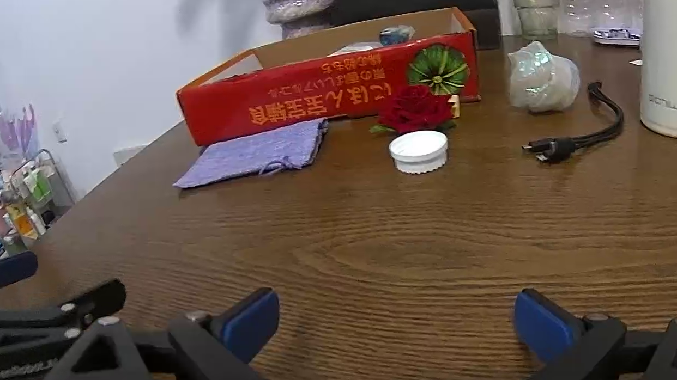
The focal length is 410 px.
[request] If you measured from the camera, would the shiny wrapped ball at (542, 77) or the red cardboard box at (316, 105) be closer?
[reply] the shiny wrapped ball
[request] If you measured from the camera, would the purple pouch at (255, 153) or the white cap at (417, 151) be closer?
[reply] the white cap
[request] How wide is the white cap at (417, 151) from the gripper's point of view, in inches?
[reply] 1.6 in
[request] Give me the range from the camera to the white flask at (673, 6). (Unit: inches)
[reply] 8.6 in
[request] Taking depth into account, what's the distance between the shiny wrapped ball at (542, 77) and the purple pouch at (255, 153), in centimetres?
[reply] 26.7 cm
